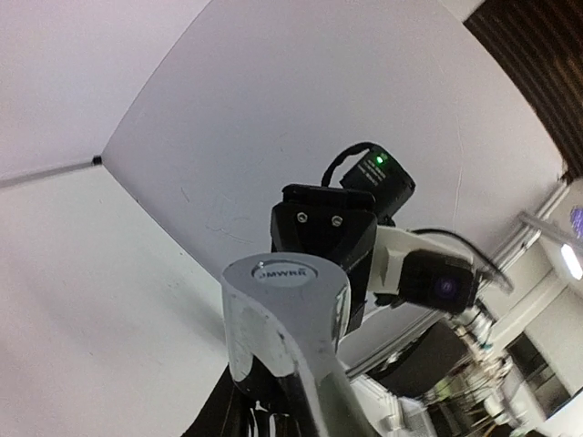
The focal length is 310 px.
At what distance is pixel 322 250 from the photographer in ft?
0.585

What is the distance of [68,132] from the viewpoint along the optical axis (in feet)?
2.066

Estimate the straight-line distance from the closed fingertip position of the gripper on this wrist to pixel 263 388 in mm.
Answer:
33

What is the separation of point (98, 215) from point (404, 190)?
0.698 metres

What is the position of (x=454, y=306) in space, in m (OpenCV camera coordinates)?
(0.115, 0.063, 0.182)

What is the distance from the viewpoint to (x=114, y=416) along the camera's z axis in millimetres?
363

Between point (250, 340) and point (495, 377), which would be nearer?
point (250, 340)

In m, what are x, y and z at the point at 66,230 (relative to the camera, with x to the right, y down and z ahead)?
(-0.472, 0.039, 0.558)

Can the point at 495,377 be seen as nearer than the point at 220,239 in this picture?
No

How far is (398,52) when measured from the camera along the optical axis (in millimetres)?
649

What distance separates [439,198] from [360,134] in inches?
10.29

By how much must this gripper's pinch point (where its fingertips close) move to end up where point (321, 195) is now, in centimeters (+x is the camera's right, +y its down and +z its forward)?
(2.5, -6.4, 11.7)

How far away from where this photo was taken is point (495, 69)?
0.608 metres

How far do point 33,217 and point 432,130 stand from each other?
0.934 metres

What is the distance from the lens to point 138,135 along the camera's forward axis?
32.07 inches

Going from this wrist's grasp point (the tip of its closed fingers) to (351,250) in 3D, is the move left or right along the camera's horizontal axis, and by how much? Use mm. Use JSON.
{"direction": "right", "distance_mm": 34}

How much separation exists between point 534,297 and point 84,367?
257.20 inches

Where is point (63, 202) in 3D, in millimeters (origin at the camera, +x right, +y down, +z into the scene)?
(-519, -25, 604)

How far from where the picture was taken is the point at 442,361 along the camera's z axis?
139.5cm

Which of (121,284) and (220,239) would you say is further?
(220,239)

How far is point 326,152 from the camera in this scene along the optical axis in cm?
74.7

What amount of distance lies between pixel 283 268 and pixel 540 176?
36.28 inches

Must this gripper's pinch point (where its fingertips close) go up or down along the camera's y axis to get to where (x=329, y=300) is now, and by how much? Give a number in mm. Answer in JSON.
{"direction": "up", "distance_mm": 31}

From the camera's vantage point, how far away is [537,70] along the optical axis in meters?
1.575

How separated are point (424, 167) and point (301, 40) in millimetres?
438

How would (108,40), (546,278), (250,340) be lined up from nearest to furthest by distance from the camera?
(250,340)
(108,40)
(546,278)

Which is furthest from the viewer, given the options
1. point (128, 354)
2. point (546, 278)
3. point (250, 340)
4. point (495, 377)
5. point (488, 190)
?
point (546, 278)
